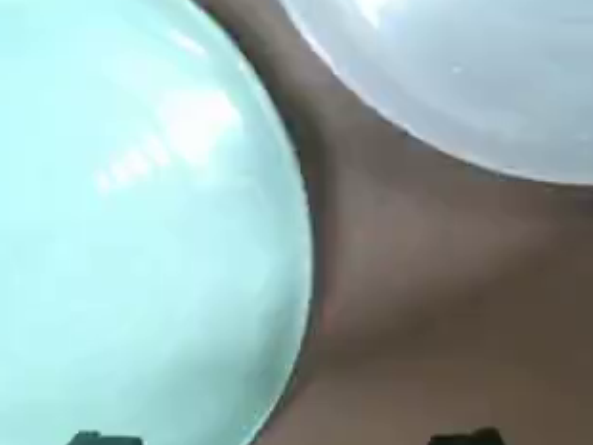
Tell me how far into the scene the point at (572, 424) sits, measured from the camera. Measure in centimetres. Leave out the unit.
21.7

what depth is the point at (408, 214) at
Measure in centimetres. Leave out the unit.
21.4

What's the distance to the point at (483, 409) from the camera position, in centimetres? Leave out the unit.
22.1

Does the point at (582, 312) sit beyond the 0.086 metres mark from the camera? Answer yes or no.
Yes

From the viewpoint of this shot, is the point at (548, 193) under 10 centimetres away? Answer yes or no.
No

